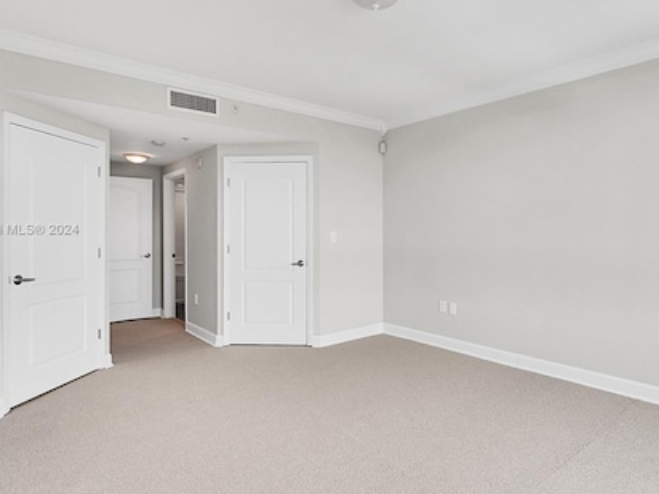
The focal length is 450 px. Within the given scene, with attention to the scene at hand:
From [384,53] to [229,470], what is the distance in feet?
9.79

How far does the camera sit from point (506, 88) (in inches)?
157

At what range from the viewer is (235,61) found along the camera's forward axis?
12.1 feet

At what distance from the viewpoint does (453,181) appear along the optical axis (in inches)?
183

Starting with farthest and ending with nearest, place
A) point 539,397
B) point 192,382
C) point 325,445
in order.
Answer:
point 192,382 > point 539,397 > point 325,445

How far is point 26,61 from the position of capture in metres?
3.43

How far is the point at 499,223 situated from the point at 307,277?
2187 millimetres

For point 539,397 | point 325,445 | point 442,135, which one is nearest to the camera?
point 325,445

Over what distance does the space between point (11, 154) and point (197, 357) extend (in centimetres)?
238

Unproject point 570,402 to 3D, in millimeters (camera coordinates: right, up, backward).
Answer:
(1815, -1163, -3202)

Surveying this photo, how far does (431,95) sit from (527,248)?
1.80 meters

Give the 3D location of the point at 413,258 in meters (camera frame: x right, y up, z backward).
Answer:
(1.00, -0.12, -5.14)

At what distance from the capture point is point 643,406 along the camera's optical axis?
120 inches

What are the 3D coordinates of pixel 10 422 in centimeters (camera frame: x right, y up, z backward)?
(-209, -116, -334)

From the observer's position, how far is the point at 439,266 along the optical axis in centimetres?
484

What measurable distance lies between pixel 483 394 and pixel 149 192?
18.4ft

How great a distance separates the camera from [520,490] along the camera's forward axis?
2165mm

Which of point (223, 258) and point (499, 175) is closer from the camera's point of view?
point (499, 175)

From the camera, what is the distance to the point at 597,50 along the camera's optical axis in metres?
3.14

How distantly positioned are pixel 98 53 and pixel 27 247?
1.57m

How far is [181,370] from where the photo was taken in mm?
4368

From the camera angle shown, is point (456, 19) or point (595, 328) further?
point (595, 328)

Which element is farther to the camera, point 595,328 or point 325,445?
point 595,328
